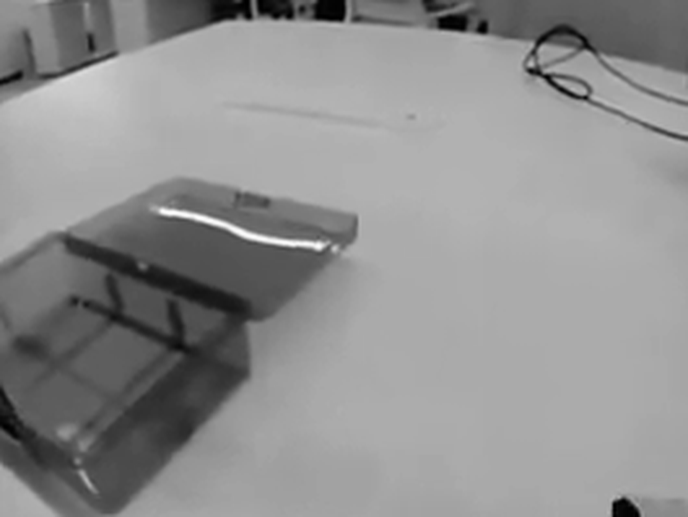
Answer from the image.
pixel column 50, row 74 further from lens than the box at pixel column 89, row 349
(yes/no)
Yes
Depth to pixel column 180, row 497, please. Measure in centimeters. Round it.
22
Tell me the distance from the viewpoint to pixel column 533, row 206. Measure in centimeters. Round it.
43
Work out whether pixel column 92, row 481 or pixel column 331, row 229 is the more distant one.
pixel column 331, row 229
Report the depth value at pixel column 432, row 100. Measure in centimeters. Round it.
67
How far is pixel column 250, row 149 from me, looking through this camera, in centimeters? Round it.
54
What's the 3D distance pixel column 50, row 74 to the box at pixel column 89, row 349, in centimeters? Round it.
493
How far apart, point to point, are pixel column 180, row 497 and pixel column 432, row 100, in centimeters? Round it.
58
